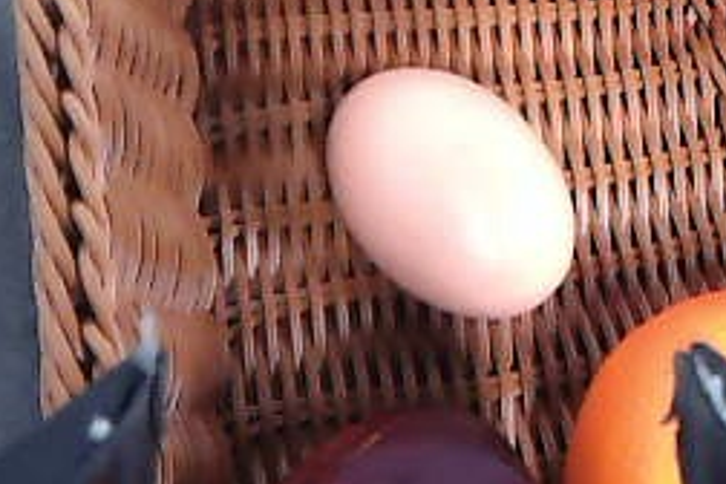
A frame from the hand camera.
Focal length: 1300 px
<question>Actual length of the egg, please. Report lengths in m.</question>
<answer>The overall length of the egg works out to 0.060m.</answer>
<question>Set the gripper width for the egg: how wide is it, in m?</question>
<answer>A grasp on the egg requires a jaw opening of about 0.043m.</answer>
<question>What's the distance to the basket from the camera position, in m?</question>
<answer>In camera coordinates, the basket has a depth of 0.250m.</answer>
